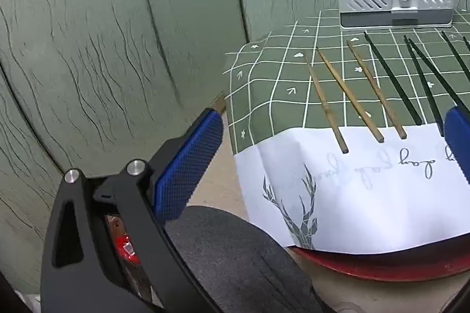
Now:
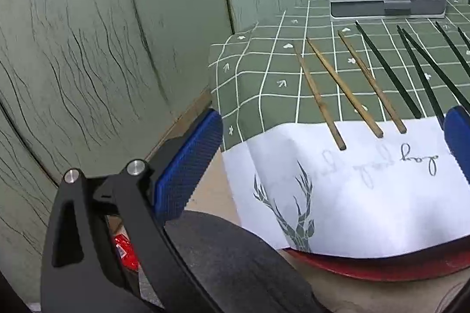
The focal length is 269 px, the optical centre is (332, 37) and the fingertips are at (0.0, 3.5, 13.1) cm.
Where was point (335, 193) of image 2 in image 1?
[337, 193]
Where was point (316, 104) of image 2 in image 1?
[323, 110]
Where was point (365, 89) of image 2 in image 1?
[369, 97]
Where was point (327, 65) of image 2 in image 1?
[335, 73]
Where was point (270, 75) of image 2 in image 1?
[280, 83]
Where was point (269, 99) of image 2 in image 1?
[279, 106]
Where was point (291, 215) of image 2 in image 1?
[296, 214]
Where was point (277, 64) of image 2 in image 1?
[287, 72]
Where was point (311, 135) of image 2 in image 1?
[316, 139]
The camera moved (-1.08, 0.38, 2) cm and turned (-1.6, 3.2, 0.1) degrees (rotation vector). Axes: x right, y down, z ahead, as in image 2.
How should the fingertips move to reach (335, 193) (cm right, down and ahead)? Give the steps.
In image 1: (337, 193)
Lens distortion: noticeable, but triangulation still works here
Corrected for the turn = (337, 193) rotated by (1.6, -3.2, -0.1) degrees = (322, 183)
Shift in x = 322 − 335 = -13 px
Pixels from centre = 322 − 332 = -10 px
Depth = (focal length × move right − pixels from centre × move ahead) / shift = (269 × (-1.08) − (-10) × 2) / (-13) = (-290.52 − (-20)) / (-13) = -270.52 / (-13) = 20.8 cm
Right of the camera ≈ 0.2 cm
Down from the camera ≈ 13.7 cm
Offset = (right, down, depth) − fingertips = (0.2, 13.7, 20.8) − (0.0, 3.5, 13.1) = (0.2, 10.2, 7.7) cm
Would closing now pinch that exact spot? no
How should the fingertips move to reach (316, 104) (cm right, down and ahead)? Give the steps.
In image 1: (323, 110)
Lens distortion: small
Corrected for the turn = (323, 110) rotated by (1.6, -3.2, -0.1) degrees = (308, 102)
Shift in x = 308 − 316 = -8 px, too small to triangulate
Depth ≈ 30.8 cm
Right of the camera = (x − centre x) × depth / focal length = (316 − 332) × 30.8 / 269 = -1.8 cm
Down from the camera = (y − centre y) × depth / focal length = (104 − 37) × 30.8 / 269 = 7.7 cm
Offset = (right, down, depth) − fingertips = (-1.8, 7.7, 30.8) − (0.0, 3.5, 13.1) = (-1.8, 4.2, 17.7) cm
Would closing now pinch that exact spot? no
